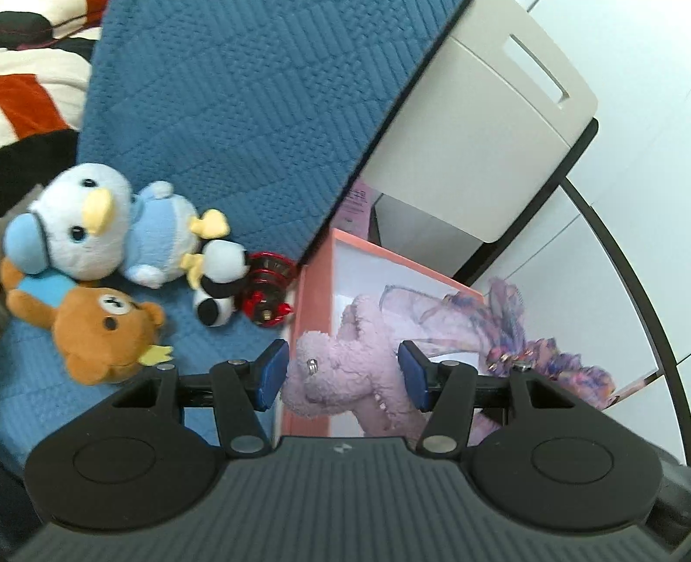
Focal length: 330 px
Question: How far from the small panda plush at (221, 281) is the red-black toy at (267, 290)?
Answer: The Euclidean distance from the red-black toy at (267, 290) to the small panda plush at (221, 281) measures 0.066 metres.

Question: please estimate depth for the pink plush dinosaur at (345, 372)
Answer: The range from the camera to the pink plush dinosaur at (345, 372) is 0.144 metres.

Question: Along the viewing direction, how far away is the brown bear plush at (101, 333)?
Answer: Looking through the camera, the brown bear plush at (101, 333) is about 0.243 metres away.

Question: Between the blue quilt at (241, 107) and the blue-white penguin plush at (101, 229), which is nearer the lens?
Answer: Checking the blue-white penguin plush at (101, 229) against the blue quilt at (241, 107), the one with less depth is the blue-white penguin plush.

Question: Could you estimate how far the red-black toy at (267, 290) is from the camera?
Answer: The camera sees the red-black toy at (267, 290) at a depth of 0.420 metres.

